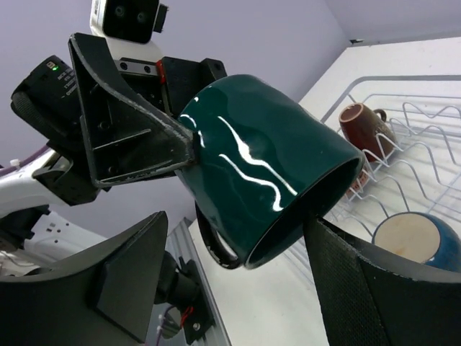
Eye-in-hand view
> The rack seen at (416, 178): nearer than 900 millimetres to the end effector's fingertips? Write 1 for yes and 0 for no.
1
